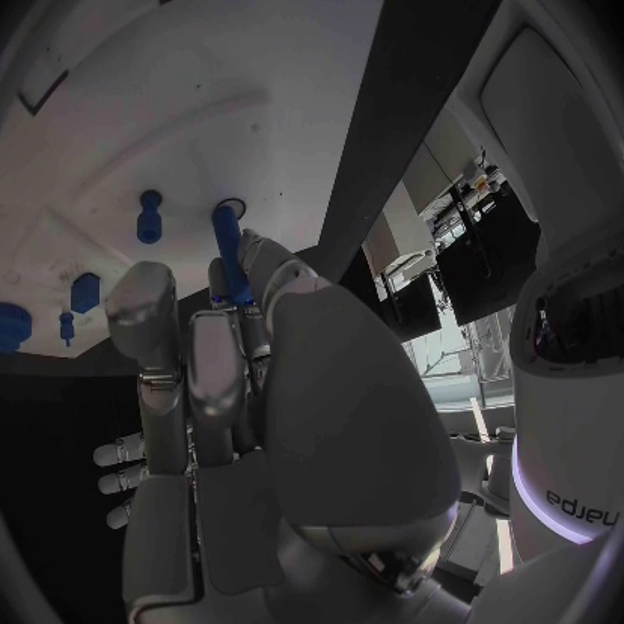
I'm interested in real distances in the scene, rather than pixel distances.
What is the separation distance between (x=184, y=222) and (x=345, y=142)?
11.7cm

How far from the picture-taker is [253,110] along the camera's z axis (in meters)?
0.075

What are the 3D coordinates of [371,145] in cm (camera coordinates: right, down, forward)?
(4.6, -10.1, 13.3)

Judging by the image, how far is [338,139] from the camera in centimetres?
11.7

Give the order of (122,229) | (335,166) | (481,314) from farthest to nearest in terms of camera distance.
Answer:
(481,314) > (335,166) > (122,229)

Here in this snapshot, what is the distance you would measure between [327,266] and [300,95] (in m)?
0.260

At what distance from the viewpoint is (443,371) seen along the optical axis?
11.245 ft

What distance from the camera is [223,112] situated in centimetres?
6.9

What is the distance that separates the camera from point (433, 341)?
3433 mm

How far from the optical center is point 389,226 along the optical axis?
137.7 centimetres

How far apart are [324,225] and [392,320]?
5.189ft

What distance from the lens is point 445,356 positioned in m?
3.282

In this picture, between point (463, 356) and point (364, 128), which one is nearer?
point (364, 128)

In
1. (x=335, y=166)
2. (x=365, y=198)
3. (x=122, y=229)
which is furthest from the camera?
(x=365, y=198)

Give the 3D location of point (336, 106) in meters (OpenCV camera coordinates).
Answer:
(0.016, -0.094, 0.094)

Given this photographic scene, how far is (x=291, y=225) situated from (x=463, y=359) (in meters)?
3.943

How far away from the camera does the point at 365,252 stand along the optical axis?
5.325ft

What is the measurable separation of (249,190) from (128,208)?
7.3cm

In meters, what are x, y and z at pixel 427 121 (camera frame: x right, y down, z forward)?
(0.094, -0.122, 0.123)

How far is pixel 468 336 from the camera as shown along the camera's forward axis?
9.184ft

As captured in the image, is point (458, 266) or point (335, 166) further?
point (458, 266)

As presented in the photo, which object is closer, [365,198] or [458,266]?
[365,198]

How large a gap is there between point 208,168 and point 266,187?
0.042 m
